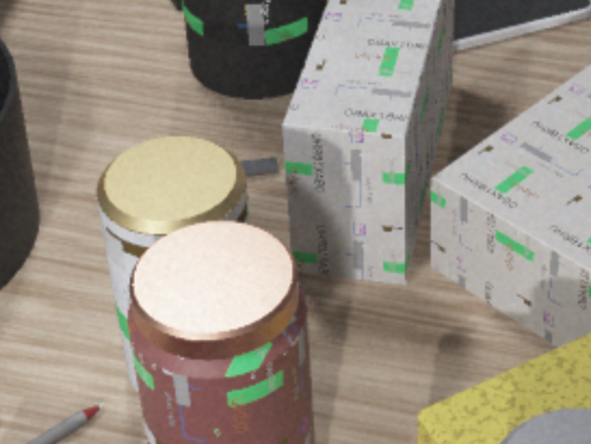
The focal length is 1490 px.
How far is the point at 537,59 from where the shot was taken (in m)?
0.922

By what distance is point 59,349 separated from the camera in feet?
2.492

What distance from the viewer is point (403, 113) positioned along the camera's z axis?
2.382 feet

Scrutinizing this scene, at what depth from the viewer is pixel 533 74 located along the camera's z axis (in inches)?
35.85

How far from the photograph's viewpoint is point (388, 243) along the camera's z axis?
762 mm

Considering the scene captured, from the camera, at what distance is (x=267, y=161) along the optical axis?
0.848 meters

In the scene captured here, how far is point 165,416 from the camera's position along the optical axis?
1.978 feet
